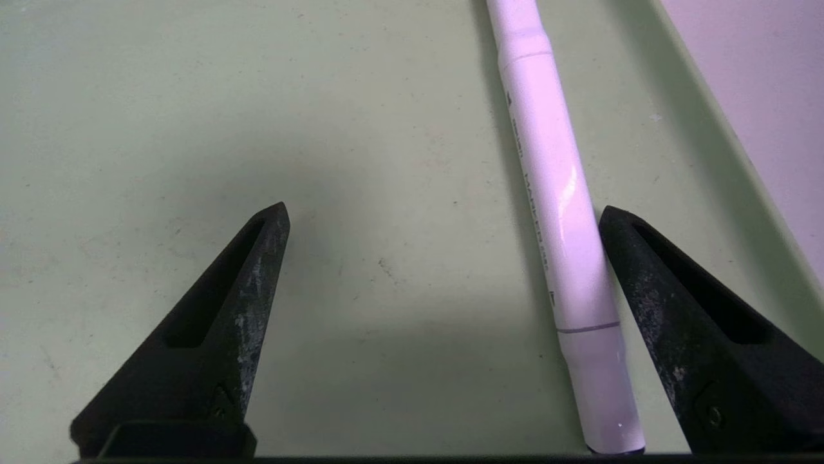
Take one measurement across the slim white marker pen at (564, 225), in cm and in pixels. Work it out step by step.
Physical size ≈ 1.6 cm
Opposite edges: (537, 231), (595, 219)
Size in the image = sqrt((595 - 537)^2 + (231 - 219)^2) = 59 px
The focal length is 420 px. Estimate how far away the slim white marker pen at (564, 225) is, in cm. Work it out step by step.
Depth = focal length * physical size / size in the image = 420 * 1.6 / 59 = 11.4 cm
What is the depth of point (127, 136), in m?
0.142
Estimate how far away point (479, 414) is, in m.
0.121
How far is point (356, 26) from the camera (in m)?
0.143
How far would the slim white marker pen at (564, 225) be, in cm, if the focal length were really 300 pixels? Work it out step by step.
Depth = focal length * physical size / size in the image = 300 * 1.6 / 59 = 8.1 cm
